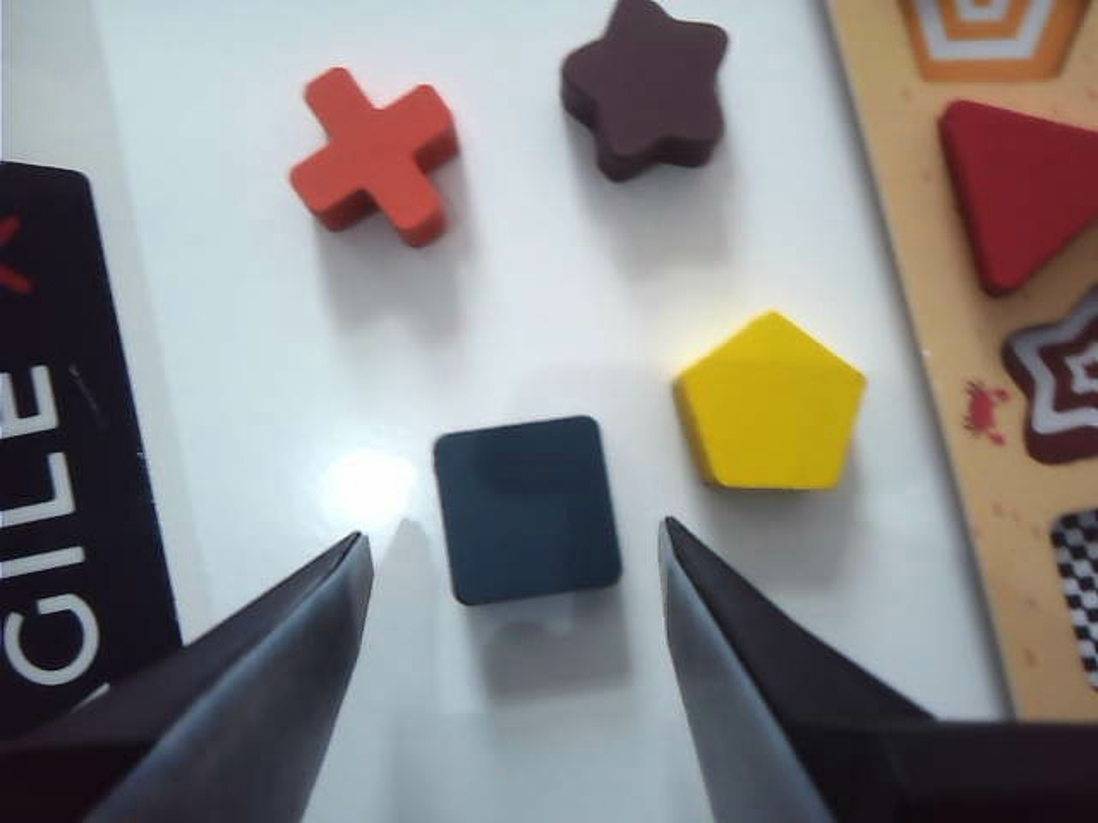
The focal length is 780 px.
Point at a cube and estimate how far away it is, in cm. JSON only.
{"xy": [527, 508], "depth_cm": 14.5}
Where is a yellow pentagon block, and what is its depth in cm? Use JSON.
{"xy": [767, 403], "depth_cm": 14.8}
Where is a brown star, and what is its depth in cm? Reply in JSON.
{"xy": [647, 88], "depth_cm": 15.2}
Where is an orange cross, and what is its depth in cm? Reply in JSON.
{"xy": [376, 153], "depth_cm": 14.9}
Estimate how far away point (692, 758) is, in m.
0.15
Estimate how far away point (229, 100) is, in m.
0.16
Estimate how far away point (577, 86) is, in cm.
15.2
